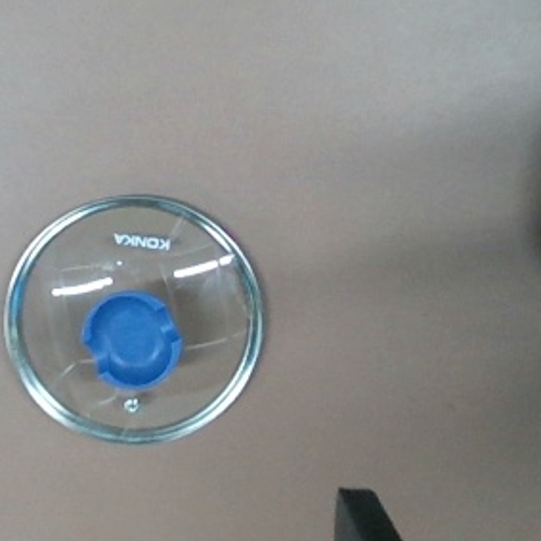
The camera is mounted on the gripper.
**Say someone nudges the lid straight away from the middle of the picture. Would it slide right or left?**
left

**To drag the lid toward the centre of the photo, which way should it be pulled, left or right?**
right

